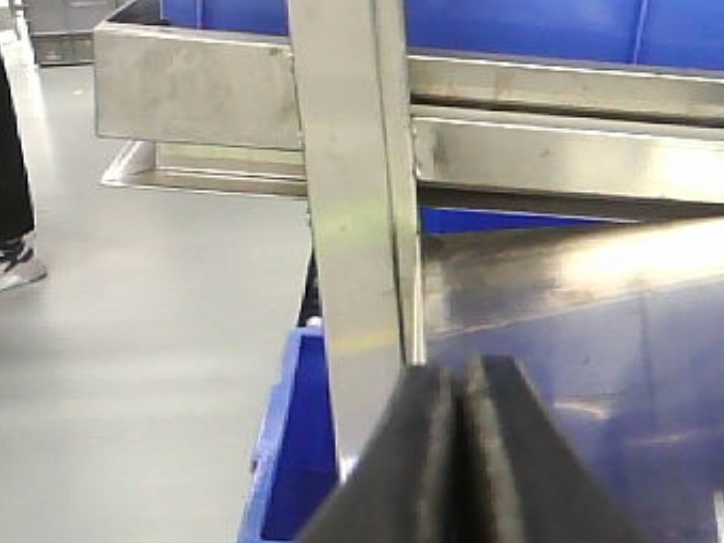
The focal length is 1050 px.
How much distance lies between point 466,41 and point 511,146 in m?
0.103

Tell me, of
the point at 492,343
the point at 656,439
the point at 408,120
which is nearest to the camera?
the point at 656,439

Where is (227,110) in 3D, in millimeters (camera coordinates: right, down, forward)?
(-82, -100, 654)

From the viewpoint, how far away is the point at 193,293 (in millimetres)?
2573

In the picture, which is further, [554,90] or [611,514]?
[554,90]

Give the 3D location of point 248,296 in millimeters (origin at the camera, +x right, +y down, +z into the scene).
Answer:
(-262, 56, 2535)

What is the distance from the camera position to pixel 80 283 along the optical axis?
2.675m

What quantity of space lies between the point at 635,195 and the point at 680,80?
8.1 centimetres

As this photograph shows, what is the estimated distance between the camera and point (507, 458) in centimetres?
9.5

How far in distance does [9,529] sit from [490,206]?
140.3 cm

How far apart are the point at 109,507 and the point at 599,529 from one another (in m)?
1.852

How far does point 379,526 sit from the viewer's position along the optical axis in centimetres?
8.4

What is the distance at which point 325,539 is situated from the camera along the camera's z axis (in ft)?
0.273

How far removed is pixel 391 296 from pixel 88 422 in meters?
1.578

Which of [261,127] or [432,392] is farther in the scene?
[261,127]

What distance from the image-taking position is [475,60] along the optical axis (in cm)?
63.8

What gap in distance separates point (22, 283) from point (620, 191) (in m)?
2.280

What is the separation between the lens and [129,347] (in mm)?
2361

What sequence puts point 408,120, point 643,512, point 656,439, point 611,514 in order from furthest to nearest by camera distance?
point 408,120 → point 656,439 → point 643,512 → point 611,514

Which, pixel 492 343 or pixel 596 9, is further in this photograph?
pixel 596 9

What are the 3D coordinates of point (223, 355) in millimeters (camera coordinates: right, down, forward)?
(-287, 175, 2287)

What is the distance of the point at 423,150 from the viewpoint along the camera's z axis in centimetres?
62.0

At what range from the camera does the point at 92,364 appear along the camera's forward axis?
2302 millimetres
